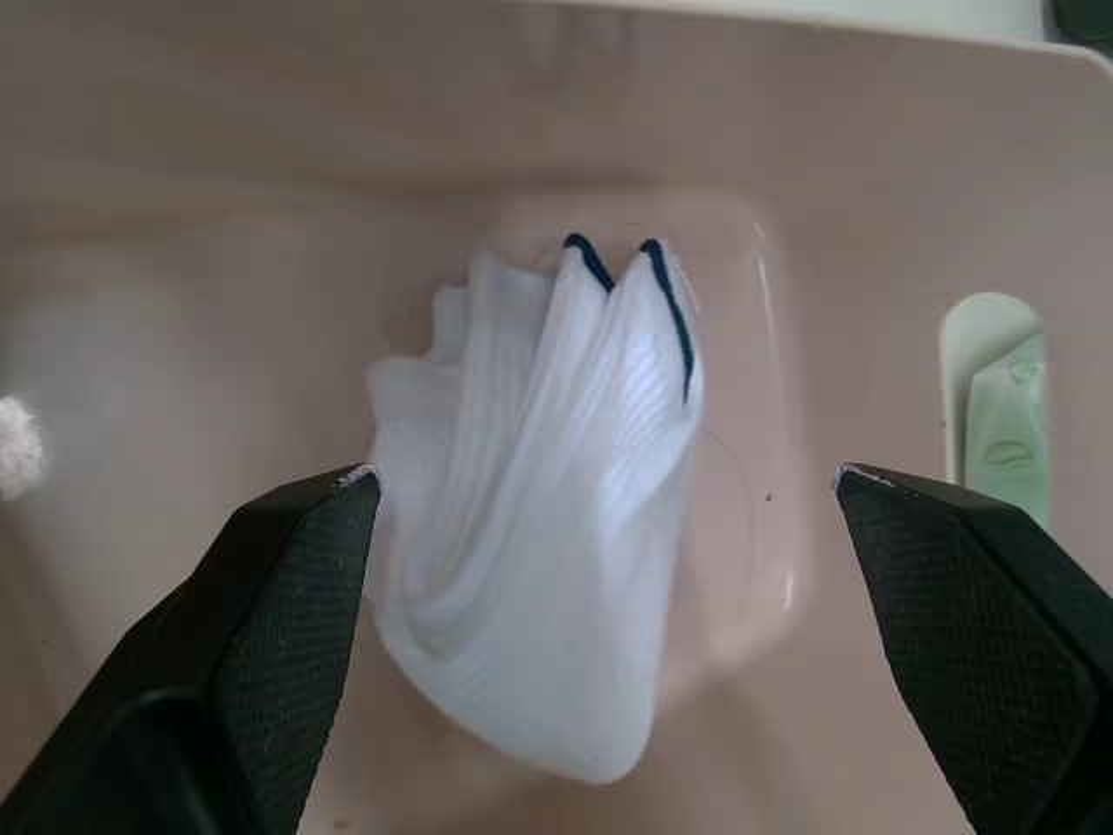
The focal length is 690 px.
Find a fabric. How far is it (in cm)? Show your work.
Pixel: (531, 456)
Edges: (480, 736), (553, 281)
Span in pixels = sqrt((553 - 480)^2 + (736 - 281)^2) = 461 px
Physical span: about 8.7 cm
Depth = focal length * physical span / span in pixels = 690 * 8.7 / 461 = 13.0 cm
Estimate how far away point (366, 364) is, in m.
0.150
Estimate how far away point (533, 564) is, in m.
0.119
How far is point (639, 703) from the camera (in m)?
0.131
